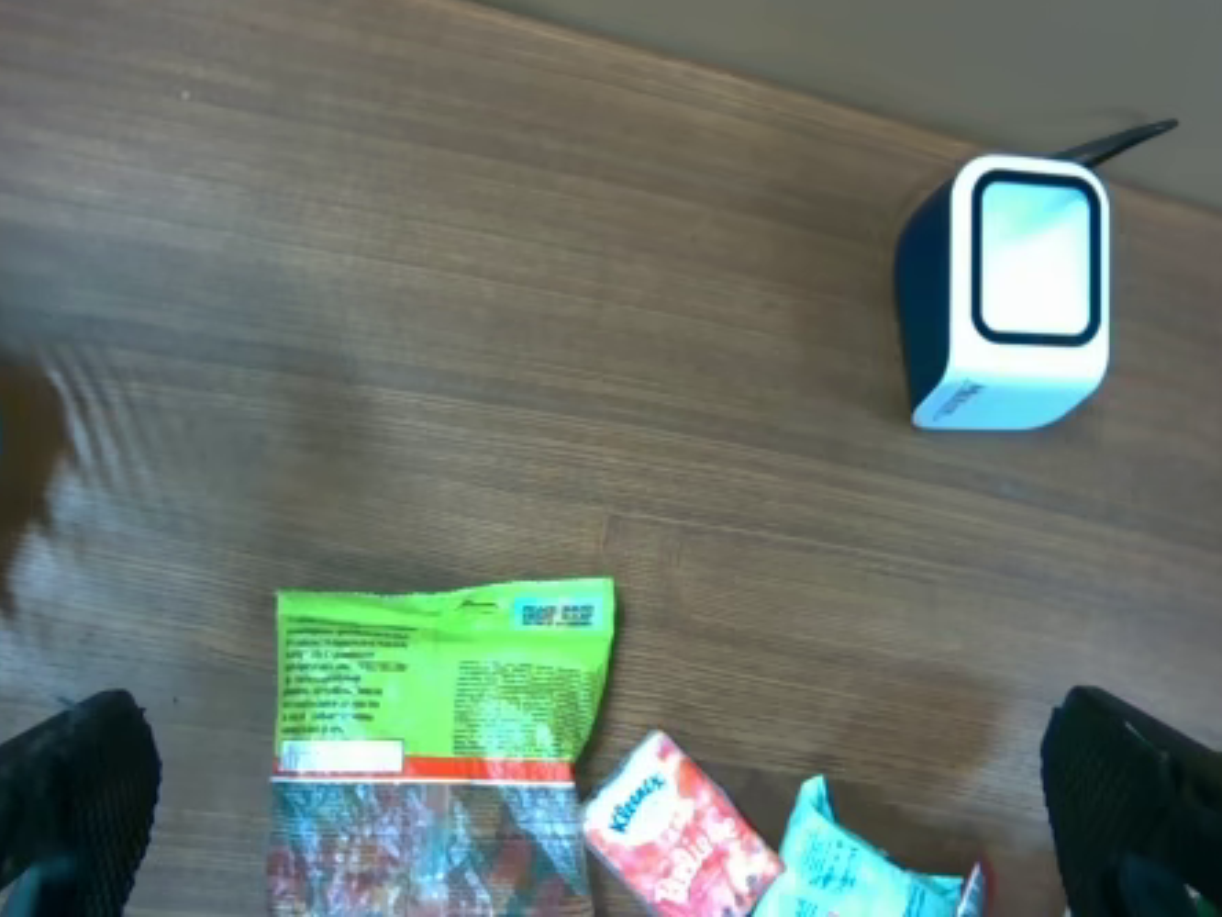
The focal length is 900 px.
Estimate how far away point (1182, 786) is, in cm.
7.2
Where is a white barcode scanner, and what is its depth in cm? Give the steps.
Pixel: (1003, 246)
Endpoints: (904, 233), (1108, 291)
Span in the image = sqrt((1108 - 904)^2 + (291 - 233)^2) = 212 px
Physical span ≈ 10.3 cm
Distance = focal length * physical span / span in the image = 900 * 10.3 / 212 = 43.7 cm
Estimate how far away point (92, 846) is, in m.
0.09
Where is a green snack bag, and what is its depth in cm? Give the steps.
Pixel: (441, 684)
Endpoints: (275, 748), (581, 746)
Span in the image = sqrt((581 - 275)^2 + (748 - 746)^2) = 306 px
Physical span ≈ 12.1 cm
Distance = focal length * physical span / span in the image = 900 * 12.1 / 306 = 35.6 cm
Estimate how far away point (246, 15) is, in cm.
48.6
